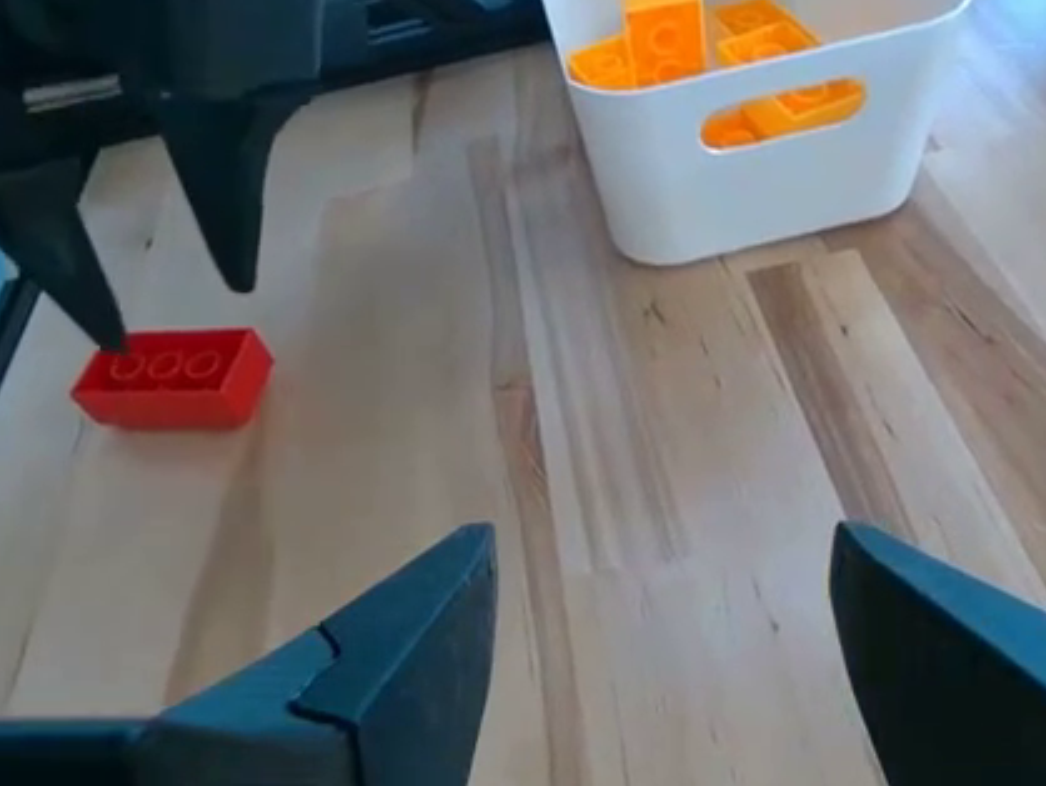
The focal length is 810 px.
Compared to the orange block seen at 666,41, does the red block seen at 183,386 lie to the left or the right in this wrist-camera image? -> left
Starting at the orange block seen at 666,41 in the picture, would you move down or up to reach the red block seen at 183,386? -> down
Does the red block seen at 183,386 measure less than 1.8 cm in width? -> no
